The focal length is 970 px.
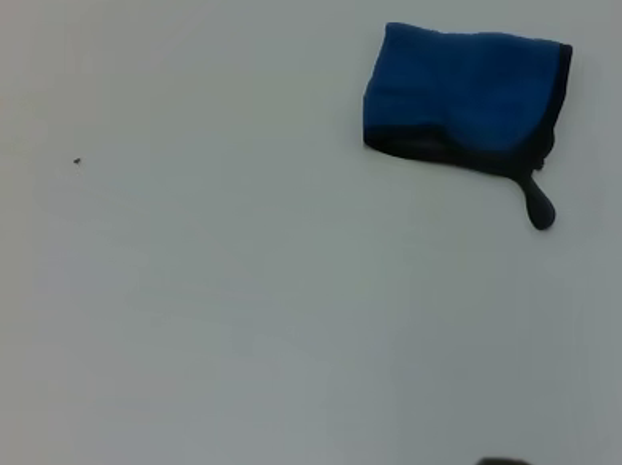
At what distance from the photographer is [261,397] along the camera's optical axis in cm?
50.8

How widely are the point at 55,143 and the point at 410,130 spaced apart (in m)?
0.217

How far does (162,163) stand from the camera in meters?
0.594

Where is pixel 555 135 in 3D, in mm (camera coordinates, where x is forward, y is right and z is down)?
(599, 151, -60)

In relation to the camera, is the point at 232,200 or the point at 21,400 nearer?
the point at 21,400

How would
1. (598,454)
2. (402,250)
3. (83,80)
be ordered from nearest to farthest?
(598,454), (402,250), (83,80)

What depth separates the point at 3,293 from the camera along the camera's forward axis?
54.7 cm

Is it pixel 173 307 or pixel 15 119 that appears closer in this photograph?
pixel 173 307

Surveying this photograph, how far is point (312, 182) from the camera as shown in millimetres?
584

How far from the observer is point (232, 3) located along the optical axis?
2.190 feet

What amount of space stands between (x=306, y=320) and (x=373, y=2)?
0.248 meters

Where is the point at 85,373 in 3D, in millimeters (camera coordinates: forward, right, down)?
(519, -119, 75)

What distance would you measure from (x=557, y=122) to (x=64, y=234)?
30.5 cm

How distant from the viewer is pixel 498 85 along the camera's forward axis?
598mm

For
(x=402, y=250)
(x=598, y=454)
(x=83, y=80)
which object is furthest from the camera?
(x=83, y=80)

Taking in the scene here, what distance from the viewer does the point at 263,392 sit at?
51.0 cm

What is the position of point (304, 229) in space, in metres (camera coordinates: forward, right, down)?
(0.566, -0.004, -0.002)

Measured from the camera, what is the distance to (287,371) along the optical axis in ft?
1.694

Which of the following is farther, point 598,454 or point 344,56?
point 344,56

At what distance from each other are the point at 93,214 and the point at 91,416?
127mm

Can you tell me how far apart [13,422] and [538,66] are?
365 mm

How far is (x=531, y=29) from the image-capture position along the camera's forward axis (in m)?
0.649

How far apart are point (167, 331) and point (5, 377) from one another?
8.6cm
